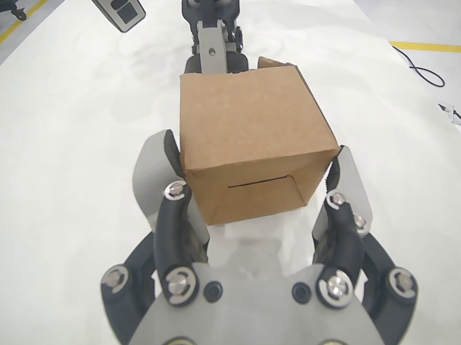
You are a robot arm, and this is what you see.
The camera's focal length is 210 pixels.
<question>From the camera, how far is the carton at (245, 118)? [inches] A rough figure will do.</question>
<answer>It's roughly 4 in from the lens.</answer>
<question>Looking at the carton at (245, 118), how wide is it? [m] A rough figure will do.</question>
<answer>Best guess: 0.08 m.</answer>
